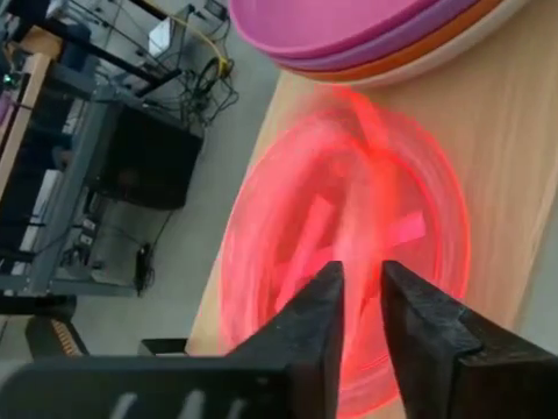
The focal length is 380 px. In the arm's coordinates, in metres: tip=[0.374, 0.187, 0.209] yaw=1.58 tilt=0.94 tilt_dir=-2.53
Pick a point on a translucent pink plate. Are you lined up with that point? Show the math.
Translucent pink plate: at (440, 265)
Going straight down, the gripper lands at: (533, 326)
Offset right in the image ≈ -0.003 m
Offset up in the image ≈ 0.015 m
Image right, in the arm's axes = (cos(yaw), sin(yaw)) = (cos(1.58), sin(1.58)) = (-0.009, 1.000)
Image up, in the arm's axes = (-sin(yaw), cos(yaw)) = (-1.000, -0.009)
Move = offset right * image right + offset up * image up = -0.003 * (-0.009, 1.000) + 0.015 * (-1.000, -0.009) = (-0.015, -0.003) m
New position = tip + move = (0.374, 0.187) + (-0.015, -0.003) = (0.359, 0.184) m
Length of the move = sqrt((-0.015)^2 + (-0.003)^2) = 0.015 m
Lined up (within 0.02 m)? 0.015 < 0.02, so yes
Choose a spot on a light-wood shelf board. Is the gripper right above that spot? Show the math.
Light-wood shelf board: at (530, 153)
Going straight down, the gripper lands at: (533, 326)
Offset right in the image ≈ 0.040 m
Offset up in the image ≈ 0.056 m
Image right, in the arm's axes = (cos(yaw), sin(yaw)) = (cos(1.58), sin(1.58)) = (-0.009, 1.000)
Image up, in the arm's axes = (-sin(yaw), cos(yaw)) = (-1.000, -0.009)
Move = offset right * image right + offset up * image up = 0.040 * (-0.009, 1.000) + 0.056 * (-1.000, -0.009) = (-0.056, 0.039) m
New position = tip + move = (0.374, 0.187) + (-0.056, 0.039) = (0.318, 0.226) m
Length of the move = sqrt((-0.056)^2 + 0.039^2) = 0.068 m
Lined up (within 0.02 m)? 0.068 >= 0.02, so no
